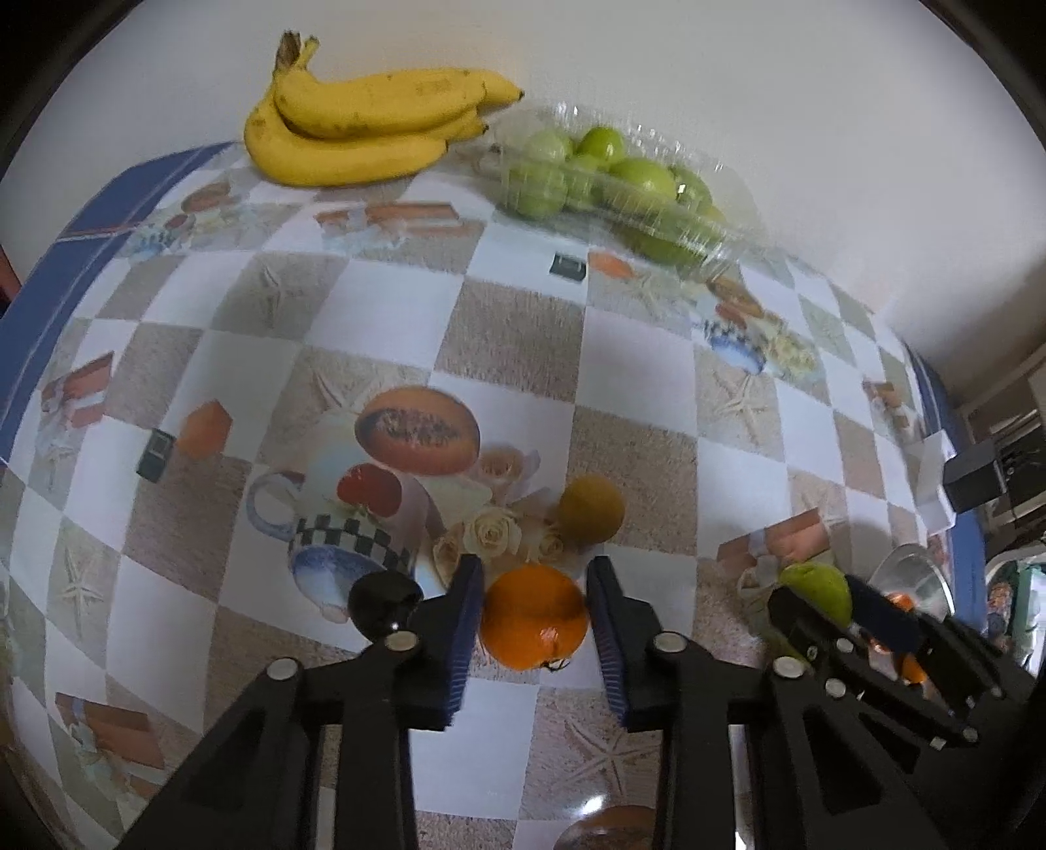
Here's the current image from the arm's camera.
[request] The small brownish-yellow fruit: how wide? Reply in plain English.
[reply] About 0.029 m across.
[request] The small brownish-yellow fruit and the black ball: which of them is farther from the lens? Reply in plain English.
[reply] That's the small brownish-yellow fruit.
